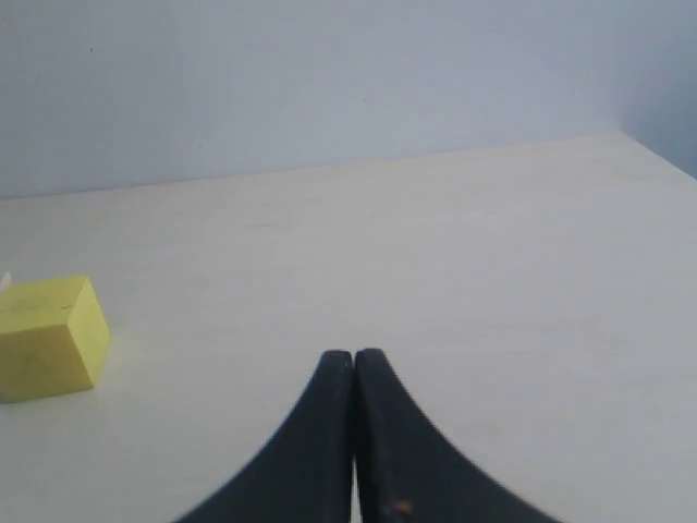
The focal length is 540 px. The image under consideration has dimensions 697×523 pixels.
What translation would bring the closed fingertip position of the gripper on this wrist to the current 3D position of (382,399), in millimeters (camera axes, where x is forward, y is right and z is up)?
(-27, 5, 6)

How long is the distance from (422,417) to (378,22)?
60.3 cm

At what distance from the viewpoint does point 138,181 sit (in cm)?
69.0

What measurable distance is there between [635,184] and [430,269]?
11.29 inches

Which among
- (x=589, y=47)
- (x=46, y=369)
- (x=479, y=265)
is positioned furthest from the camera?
(x=589, y=47)

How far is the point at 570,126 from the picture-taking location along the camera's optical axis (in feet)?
2.347

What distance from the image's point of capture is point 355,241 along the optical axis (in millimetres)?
533

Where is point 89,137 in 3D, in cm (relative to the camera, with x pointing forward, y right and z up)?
(65.5, -31.1, 12.5)

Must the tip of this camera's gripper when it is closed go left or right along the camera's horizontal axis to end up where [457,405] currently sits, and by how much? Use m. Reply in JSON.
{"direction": "right", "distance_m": 0.071}

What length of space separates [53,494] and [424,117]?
0.550 metres

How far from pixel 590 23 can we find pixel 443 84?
185mm

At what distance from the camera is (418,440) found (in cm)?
8.0

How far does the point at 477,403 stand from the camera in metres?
0.352

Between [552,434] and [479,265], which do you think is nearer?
[552,434]

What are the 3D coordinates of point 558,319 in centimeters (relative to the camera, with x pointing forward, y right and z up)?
(41.8, 16.4, -6.1)

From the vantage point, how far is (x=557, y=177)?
0.630 metres

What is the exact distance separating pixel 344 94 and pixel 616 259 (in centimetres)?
36.0

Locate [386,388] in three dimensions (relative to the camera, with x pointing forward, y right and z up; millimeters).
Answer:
(96, 7, -26)

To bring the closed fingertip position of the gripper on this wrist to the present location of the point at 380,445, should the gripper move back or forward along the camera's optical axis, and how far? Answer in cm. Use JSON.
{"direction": "back", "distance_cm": 4.1}

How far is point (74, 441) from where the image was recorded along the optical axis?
0.348 meters

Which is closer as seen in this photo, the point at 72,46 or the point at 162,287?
the point at 162,287

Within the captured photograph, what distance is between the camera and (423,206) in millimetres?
587

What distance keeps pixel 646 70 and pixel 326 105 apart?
1.339ft

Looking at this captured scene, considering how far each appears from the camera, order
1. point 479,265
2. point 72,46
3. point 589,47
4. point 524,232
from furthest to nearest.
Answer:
point 589,47
point 72,46
point 524,232
point 479,265

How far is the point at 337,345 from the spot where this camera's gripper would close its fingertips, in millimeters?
289

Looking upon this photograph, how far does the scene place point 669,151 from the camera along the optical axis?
2.463 ft
